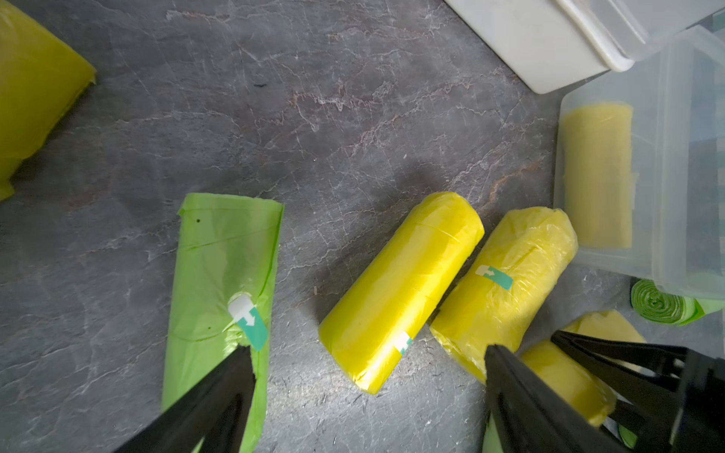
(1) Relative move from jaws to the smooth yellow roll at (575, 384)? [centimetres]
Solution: Should be 15.9 centimeters to the right, 10.4 centimeters down and 5.7 centimeters forward.
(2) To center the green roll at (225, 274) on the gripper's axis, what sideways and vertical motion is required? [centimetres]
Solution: I'd say 6.7 centimeters to the left and 1.2 centimeters up.
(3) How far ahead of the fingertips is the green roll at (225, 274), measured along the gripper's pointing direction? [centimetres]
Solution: Roughly 3.5 centimeters.
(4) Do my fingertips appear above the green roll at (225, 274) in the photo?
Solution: No.
